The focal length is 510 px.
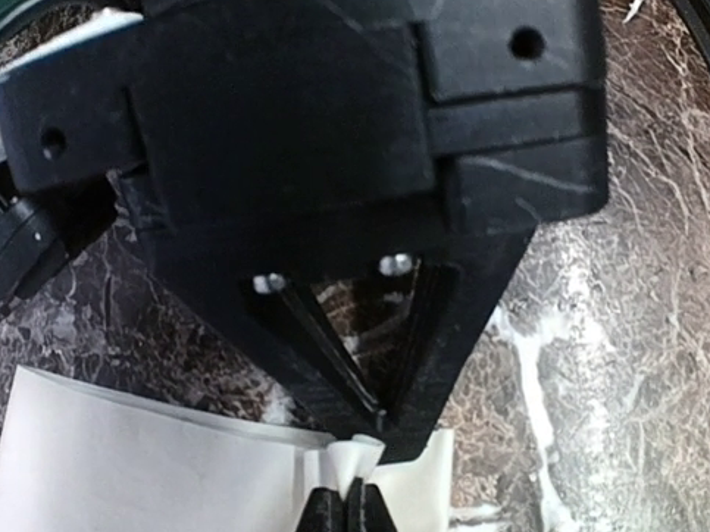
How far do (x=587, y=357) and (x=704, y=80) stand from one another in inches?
4.88

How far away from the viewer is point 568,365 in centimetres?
12.9

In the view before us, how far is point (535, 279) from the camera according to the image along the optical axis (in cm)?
13.8

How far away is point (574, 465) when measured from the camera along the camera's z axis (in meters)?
0.119

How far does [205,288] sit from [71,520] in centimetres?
10.8

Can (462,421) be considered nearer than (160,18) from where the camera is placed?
No

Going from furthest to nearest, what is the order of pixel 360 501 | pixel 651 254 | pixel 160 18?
1. pixel 651 254
2. pixel 360 501
3. pixel 160 18

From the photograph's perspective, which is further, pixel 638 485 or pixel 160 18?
pixel 638 485

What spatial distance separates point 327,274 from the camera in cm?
7.9

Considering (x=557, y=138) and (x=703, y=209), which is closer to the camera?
(x=557, y=138)

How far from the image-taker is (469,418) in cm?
12.8

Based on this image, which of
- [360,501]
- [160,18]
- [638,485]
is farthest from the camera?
[638,485]

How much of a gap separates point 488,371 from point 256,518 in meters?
0.073

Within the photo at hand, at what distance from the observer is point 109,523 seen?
0.124 metres

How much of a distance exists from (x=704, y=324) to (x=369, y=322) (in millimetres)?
102

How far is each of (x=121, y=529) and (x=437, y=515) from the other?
0.090 meters

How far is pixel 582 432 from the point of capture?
0.400 feet

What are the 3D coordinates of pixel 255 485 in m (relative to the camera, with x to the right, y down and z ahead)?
(-0.026, 0.059, 0.124)

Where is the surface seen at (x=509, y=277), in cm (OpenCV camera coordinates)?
(2.7, 0.2, 8.4)

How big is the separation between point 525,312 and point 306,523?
8.6 centimetres

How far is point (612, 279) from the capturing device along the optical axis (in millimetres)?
135

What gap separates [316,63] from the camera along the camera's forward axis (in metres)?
0.040

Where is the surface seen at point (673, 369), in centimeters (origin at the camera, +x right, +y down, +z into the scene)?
(9.2, 3.1, 12.4)
